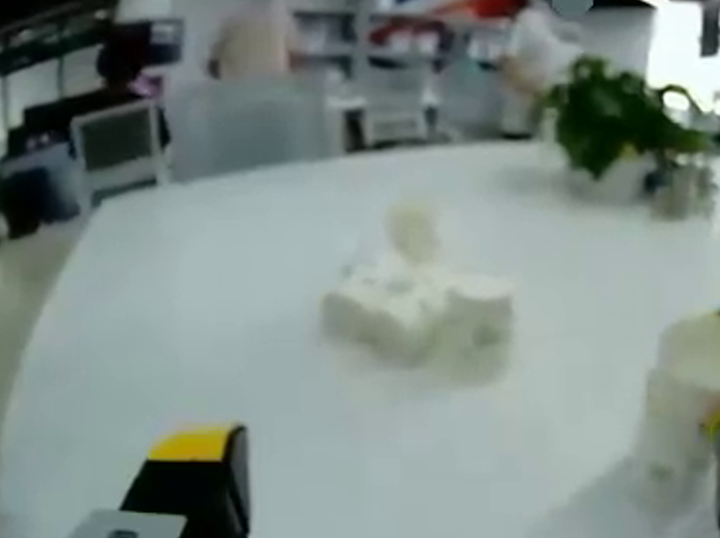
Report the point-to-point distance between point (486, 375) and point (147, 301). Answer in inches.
16.6 inches
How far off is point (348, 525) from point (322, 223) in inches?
20.8 inches
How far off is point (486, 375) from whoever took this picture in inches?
13.2 inches
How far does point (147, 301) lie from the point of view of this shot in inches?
19.5 inches
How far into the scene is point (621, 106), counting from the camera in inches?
24.3 inches
